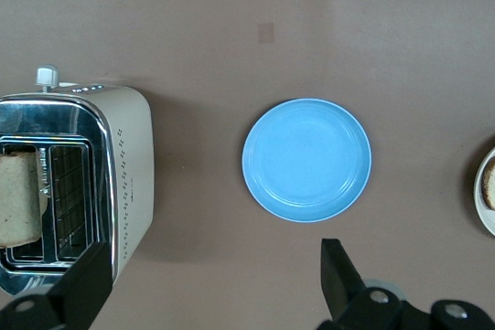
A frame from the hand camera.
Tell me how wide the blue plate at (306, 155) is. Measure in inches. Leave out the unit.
7.8
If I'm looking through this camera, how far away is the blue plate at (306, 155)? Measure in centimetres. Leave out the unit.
56.4
